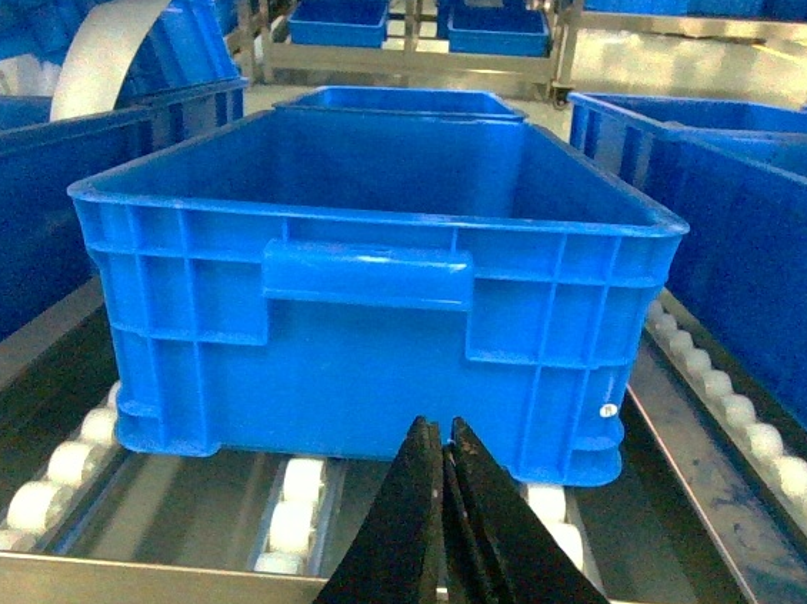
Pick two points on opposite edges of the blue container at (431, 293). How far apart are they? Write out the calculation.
Physical span ≈ 28.5 cm
Edge pixels: (100, 269), (644, 310)
Span in the image = √((644 − 100)² + (310 − 269)²) = 546 px
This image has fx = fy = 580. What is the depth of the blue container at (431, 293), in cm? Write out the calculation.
Depth = focal length × physical span ÷ span in the image = 580 × 28.5 ÷ 546 = 30.3 cm
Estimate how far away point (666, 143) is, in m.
0.654
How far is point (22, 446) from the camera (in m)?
0.380
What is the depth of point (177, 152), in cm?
41.1
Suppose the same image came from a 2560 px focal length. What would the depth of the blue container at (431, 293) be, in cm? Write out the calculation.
Depth = focal length × physical span ÷ span in the image = 2560 × 28.5 ÷ 546 = 133.6 cm
